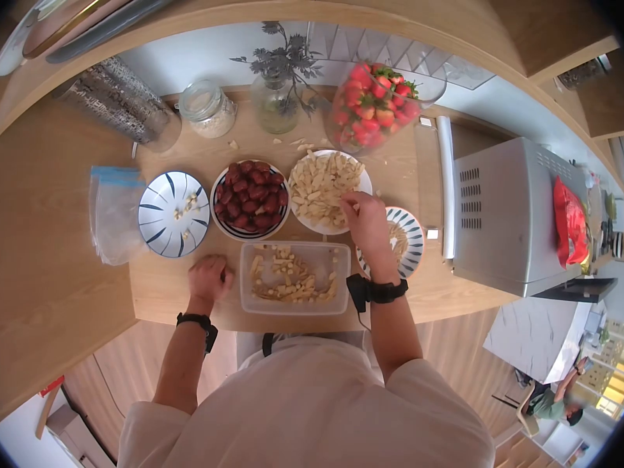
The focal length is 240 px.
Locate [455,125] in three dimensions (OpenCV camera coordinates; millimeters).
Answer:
(406, -303, 535)

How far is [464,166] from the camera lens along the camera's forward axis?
1.666ft

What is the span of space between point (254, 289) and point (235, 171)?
266mm

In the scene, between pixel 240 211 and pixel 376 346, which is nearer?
pixel 376 346

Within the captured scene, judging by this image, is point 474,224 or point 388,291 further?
point 474,224

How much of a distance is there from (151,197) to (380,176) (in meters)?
0.56

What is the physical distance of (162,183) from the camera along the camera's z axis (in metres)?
0.48

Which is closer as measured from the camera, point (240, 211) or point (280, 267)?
point (240, 211)

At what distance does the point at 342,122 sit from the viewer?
17.28 inches

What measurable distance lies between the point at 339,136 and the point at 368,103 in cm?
18.5

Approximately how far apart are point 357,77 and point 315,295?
0.46 metres

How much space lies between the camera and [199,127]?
0.44 m

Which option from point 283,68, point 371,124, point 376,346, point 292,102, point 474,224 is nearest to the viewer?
point 292,102

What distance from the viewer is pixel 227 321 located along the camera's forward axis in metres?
0.55

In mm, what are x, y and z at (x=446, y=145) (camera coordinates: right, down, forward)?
(375, -244, 555)

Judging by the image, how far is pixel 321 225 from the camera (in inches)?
20.78

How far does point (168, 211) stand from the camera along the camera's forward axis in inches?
19.93

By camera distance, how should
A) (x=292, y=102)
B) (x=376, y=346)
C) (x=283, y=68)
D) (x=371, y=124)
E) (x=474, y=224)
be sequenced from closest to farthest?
(x=292, y=102)
(x=283, y=68)
(x=371, y=124)
(x=376, y=346)
(x=474, y=224)

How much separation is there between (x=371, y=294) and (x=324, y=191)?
0.24 metres

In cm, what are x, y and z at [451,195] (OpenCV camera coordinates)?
(37.4, -10.1, 55.9)

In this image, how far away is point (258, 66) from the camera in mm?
283

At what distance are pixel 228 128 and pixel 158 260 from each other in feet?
1.22

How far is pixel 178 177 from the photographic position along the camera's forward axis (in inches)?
19.73
